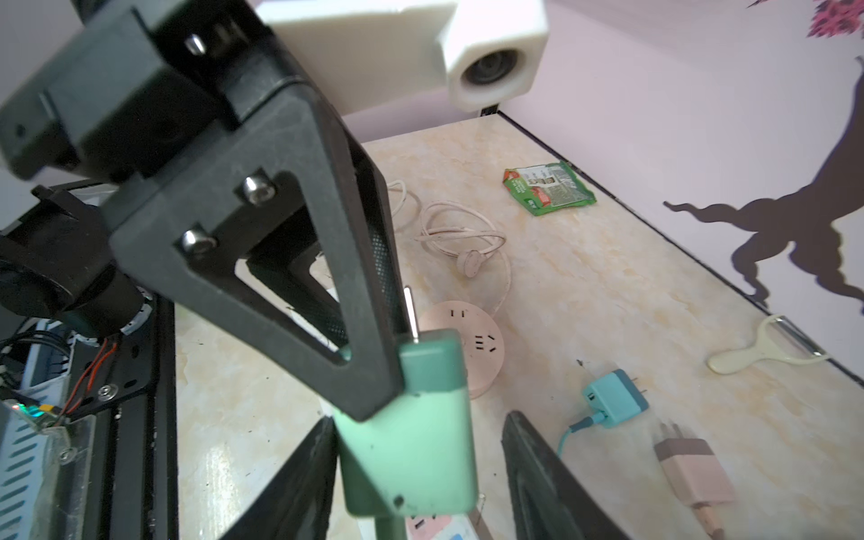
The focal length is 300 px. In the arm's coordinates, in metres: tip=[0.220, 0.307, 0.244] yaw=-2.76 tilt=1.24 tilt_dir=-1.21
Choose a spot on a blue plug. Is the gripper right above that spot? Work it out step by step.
Blue plug: pixel (616, 400)
Going straight down, the gripper lands at: (416, 429)
Error right in the image ~ 0.218 m
Error up in the image ~ 0.085 m
Image right, in the arm's axes = (cos(yaw), sin(yaw)) = (cos(-2.76), sin(-2.76)) = (-0.928, -0.372)
Image up, in the arm's axes = (-sin(yaw), cos(yaw)) = (0.372, -0.928)
Move = error right * image right + error up * image up = 0.218 * (-0.928, -0.372) + 0.085 * (0.372, -0.928) = (-0.171, -0.160) m
New position = tip + move = (0.220, 0.307) + (-0.171, -0.160) = (0.049, 0.147) m
Distance to move = sqrt((-0.171)**2 + (-0.160)**2) = 0.234 m
Lined up (within 0.02 m)? 0.234 >= 0.02, so no
